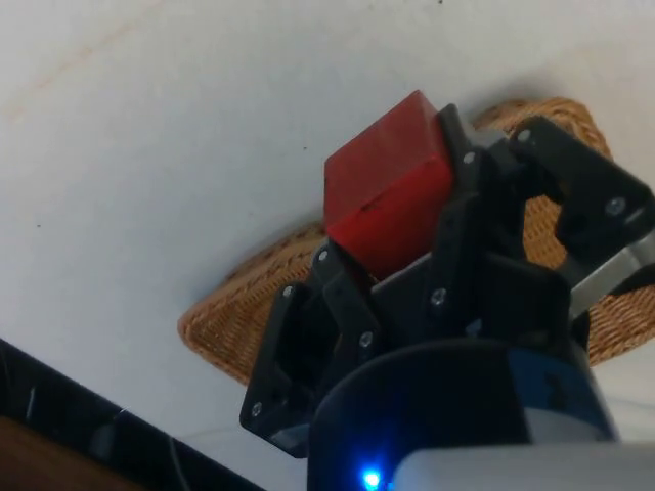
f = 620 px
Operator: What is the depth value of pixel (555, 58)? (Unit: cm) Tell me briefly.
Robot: The depth of pixel (555, 58) is 45.2cm.
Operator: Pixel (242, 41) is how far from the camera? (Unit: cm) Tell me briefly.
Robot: Pixel (242, 41) sits 44.3cm from the camera.
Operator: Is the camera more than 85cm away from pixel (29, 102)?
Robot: no
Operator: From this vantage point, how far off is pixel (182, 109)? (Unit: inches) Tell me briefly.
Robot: Relative to the camera, pixel (182, 109) sits at a depth of 18.9in.
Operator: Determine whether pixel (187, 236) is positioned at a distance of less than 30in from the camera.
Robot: yes
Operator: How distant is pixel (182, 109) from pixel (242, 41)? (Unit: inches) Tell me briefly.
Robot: From pixel (242, 41) to pixel (182, 109) it is 2.9in.
